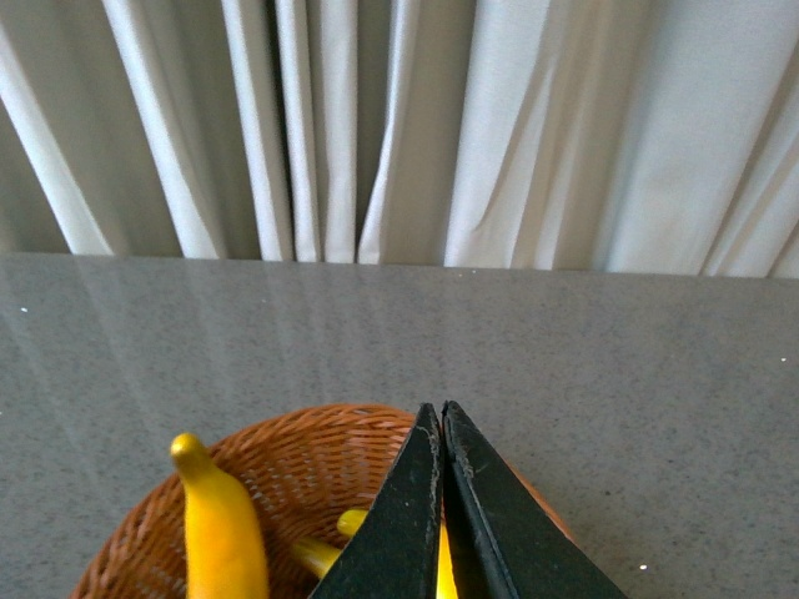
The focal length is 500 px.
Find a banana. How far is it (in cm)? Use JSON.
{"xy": [226, 558], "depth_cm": 22.4}
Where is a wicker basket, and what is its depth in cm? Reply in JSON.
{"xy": [308, 464], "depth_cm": 30.2}
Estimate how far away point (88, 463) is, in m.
0.354
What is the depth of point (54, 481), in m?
0.341
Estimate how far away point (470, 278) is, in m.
0.551
